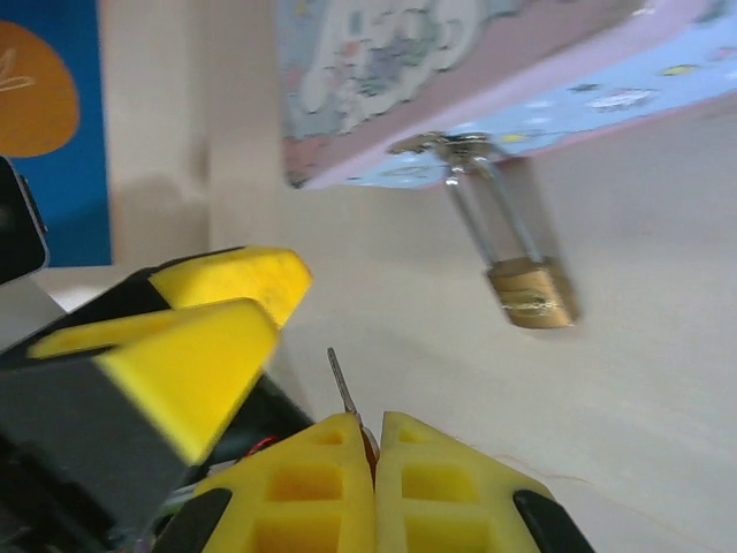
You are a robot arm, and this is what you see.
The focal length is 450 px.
the spot at pixel [705, 434] range from camera - 13.6 cm.
depth order the padlock seen at [532, 294] vs the key seen at [342, 384] - farther - The key.
camera depth of the tin seen at [461, 69] - 11.4 cm.
the spot at pixel [59, 513] observed depth - 12.6 cm.
direct distance the tin seen at [461, 69]–the key seen at [342, 384] - 25.5 cm.
far object the spot at pixel [162, 385] vs the spot at pixel [295, 37] - The spot at pixel [295, 37].
